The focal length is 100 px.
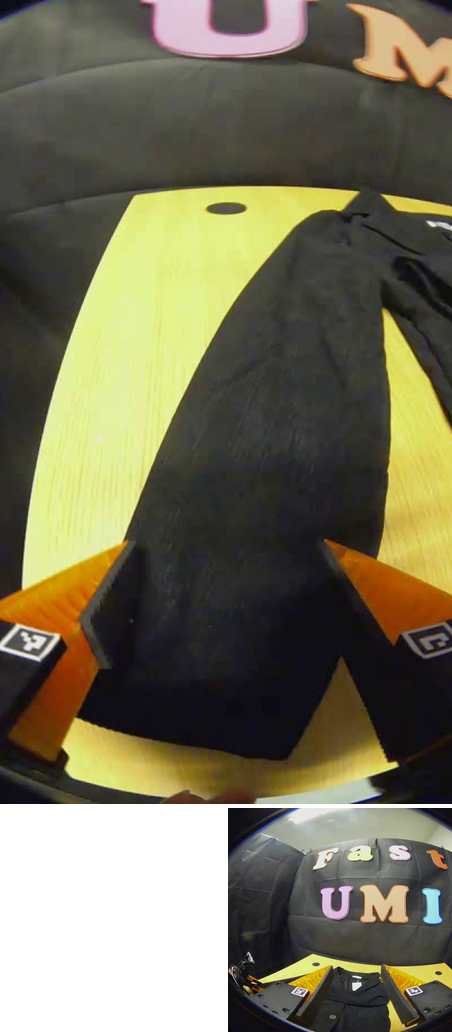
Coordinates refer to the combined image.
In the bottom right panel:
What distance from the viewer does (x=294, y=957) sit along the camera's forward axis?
105.6 centimetres

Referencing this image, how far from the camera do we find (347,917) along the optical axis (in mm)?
762

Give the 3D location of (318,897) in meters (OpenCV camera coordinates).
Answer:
(-0.195, -0.230, 0.886)

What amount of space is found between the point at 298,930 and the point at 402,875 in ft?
3.54

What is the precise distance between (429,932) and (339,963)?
2.252 ft

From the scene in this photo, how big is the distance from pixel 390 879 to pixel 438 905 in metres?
0.42

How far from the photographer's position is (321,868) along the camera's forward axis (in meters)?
0.90

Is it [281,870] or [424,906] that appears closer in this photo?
[424,906]

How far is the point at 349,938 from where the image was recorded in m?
0.75

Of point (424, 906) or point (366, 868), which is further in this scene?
point (366, 868)

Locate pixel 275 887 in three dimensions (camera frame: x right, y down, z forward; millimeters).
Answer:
(-653, -375, 823)

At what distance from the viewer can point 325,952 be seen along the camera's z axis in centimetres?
84.5

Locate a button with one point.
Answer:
[332,1017]

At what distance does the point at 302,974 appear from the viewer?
47.9 cm

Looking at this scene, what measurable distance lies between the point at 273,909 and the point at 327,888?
1.897ft

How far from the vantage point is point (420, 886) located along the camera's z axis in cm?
52.9

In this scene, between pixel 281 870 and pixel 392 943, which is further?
pixel 281 870

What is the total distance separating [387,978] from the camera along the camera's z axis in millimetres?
89
